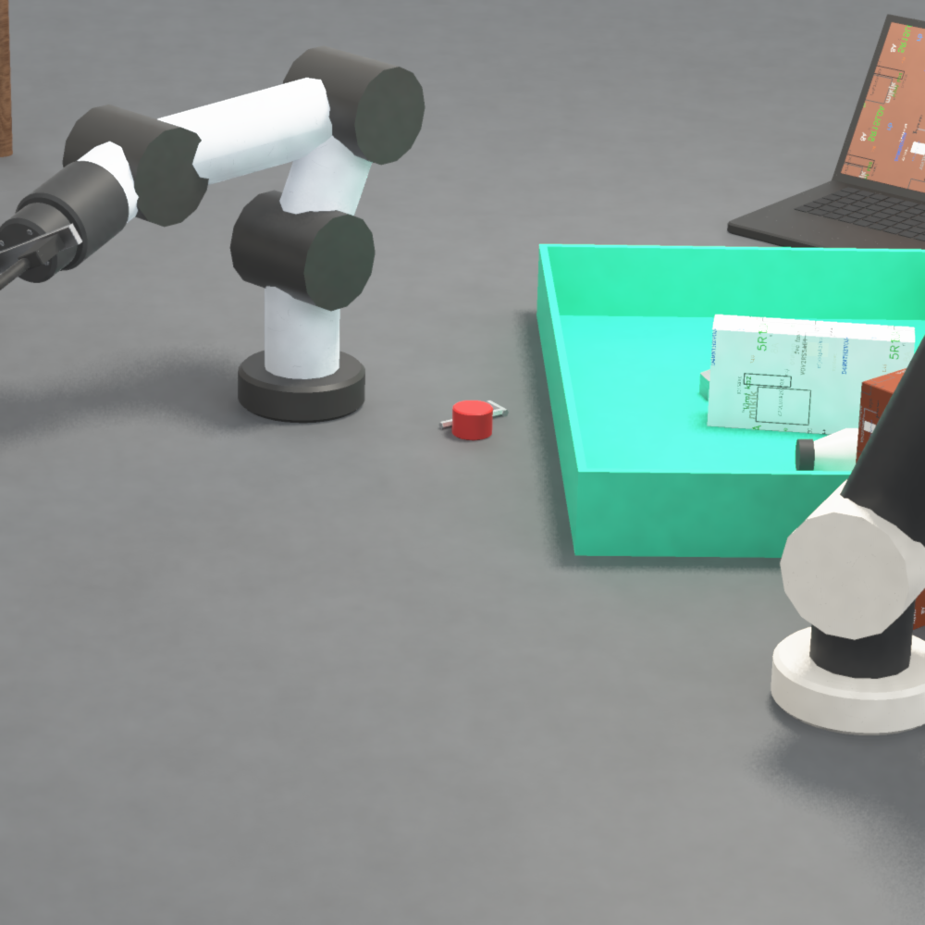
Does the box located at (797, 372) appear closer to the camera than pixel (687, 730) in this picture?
no

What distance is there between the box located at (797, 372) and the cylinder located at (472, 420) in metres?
0.30

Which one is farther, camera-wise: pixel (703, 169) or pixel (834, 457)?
pixel (703, 169)

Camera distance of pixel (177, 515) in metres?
2.73

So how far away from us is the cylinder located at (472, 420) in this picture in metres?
2.90

